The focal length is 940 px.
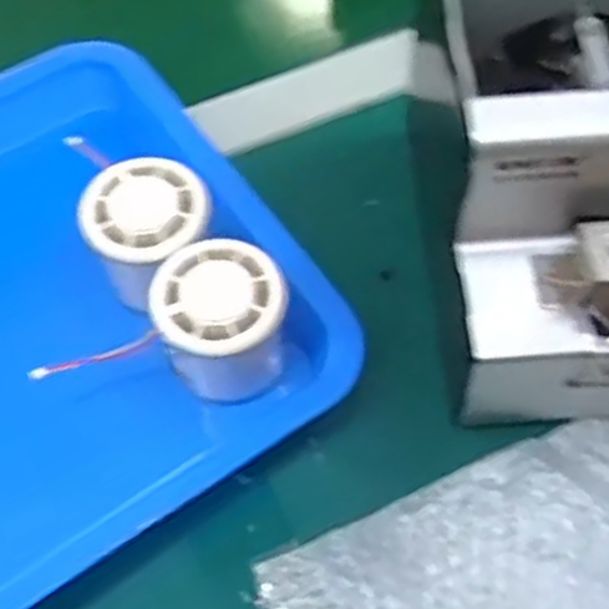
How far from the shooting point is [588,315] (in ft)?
1.236

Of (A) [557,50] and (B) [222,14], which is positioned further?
(B) [222,14]

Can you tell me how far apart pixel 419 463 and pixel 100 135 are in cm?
24.1

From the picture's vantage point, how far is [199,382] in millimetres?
447

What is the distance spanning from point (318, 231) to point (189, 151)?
79mm

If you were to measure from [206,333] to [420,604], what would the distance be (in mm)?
148

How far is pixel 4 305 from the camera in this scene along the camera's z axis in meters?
0.485

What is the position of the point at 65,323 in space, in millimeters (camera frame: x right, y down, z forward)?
(-124, 9, 488)

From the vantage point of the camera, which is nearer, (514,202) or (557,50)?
(514,202)

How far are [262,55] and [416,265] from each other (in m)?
1.314

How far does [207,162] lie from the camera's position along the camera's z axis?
484 millimetres

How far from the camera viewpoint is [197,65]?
170.6 centimetres

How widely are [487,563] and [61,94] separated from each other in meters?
0.325

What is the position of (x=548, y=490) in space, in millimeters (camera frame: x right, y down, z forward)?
(108, 82, 417)

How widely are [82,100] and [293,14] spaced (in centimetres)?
127.2

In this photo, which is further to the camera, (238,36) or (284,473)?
(238,36)

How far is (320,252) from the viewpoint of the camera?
1.631 feet

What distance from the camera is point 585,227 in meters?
0.371

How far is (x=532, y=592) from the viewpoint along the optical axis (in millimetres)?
403

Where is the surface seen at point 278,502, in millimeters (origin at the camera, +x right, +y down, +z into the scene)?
(-12, 90, 432)

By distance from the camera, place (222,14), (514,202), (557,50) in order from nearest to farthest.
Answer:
(514,202) < (557,50) < (222,14)

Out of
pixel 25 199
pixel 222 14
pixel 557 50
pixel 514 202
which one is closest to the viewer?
pixel 514 202

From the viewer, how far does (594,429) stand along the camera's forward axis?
0.437 m
